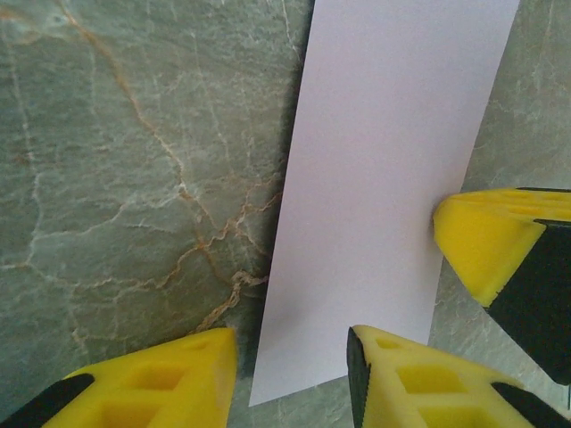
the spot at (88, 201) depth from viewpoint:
7 cm
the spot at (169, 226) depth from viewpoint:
8 cm
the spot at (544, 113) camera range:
20 cm
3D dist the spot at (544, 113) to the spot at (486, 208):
12 cm
